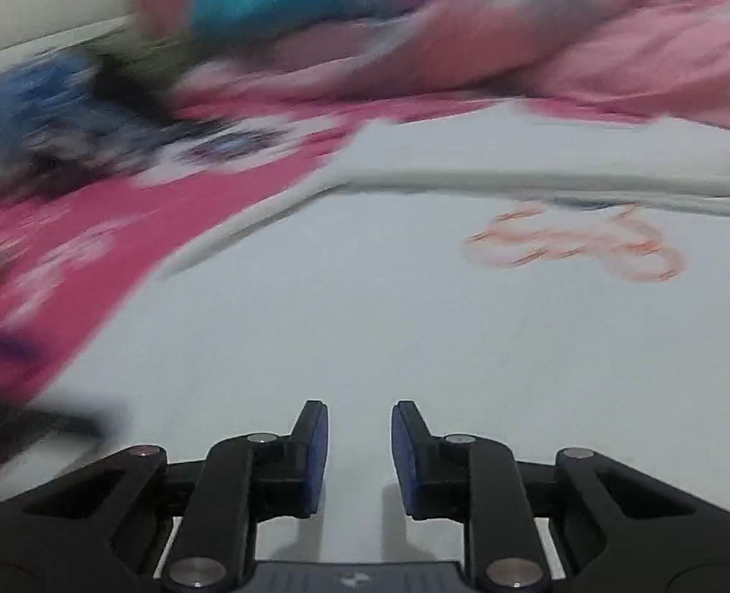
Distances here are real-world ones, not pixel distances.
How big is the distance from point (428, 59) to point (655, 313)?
1.795 feet

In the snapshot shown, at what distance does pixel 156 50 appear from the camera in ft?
2.999

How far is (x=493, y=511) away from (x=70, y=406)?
0.765 feet

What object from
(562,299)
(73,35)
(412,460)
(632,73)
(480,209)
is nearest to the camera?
(412,460)

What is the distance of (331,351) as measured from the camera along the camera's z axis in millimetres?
254

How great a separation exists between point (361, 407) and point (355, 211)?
214mm

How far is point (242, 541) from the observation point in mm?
62

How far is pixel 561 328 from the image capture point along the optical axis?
0.246m

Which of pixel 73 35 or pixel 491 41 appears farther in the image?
pixel 73 35

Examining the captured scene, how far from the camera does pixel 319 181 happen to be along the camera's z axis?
0.443 m

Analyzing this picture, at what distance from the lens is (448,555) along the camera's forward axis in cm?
15.3

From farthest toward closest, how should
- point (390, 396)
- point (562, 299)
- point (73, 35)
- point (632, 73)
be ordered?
1. point (73, 35)
2. point (632, 73)
3. point (562, 299)
4. point (390, 396)

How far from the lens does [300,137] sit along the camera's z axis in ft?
2.010

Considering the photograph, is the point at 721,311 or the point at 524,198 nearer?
the point at 721,311

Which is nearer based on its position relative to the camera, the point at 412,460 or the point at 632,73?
the point at 412,460

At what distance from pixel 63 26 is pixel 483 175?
1055mm

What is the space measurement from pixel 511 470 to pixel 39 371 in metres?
0.281

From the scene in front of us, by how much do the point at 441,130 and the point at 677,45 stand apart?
1.083 ft

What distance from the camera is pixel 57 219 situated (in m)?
0.491

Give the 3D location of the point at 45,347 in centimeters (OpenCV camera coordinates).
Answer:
(-19.5, 3.1, 28.8)

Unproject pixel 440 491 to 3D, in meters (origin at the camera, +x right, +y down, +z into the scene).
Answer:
(0.013, 0.033, 0.086)

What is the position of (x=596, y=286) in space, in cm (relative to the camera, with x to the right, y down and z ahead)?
(12.6, -0.6, 27.5)

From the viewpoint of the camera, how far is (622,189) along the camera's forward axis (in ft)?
1.217
